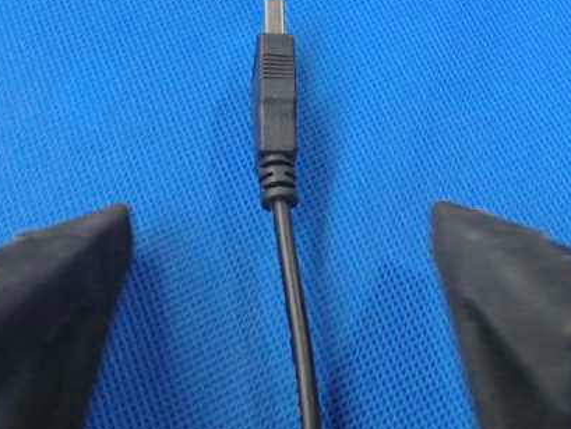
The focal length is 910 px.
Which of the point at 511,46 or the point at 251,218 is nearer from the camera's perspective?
the point at 251,218

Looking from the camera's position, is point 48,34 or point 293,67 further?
point 48,34

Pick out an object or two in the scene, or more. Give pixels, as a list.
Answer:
- wire (292, 280)

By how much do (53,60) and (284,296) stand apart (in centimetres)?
7.2

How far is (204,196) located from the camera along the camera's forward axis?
18.1 cm

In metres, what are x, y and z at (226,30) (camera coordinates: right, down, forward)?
(-0.013, -0.041, 0.201)

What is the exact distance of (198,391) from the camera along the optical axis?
0.162 metres

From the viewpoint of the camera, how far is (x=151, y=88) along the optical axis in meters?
0.191

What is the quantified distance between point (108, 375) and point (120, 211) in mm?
31

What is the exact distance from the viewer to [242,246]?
17.6 cm

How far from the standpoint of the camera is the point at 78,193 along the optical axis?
0.178 meters

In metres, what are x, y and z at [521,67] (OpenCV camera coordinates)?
(0.053, -0.033, 0.203)

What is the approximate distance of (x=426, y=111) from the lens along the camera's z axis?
7.68 inches

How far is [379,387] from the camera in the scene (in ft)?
0.543

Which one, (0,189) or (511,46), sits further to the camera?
(511,46)

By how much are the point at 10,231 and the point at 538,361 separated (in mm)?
106

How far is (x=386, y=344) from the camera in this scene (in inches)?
6.67

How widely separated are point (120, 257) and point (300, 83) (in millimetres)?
63
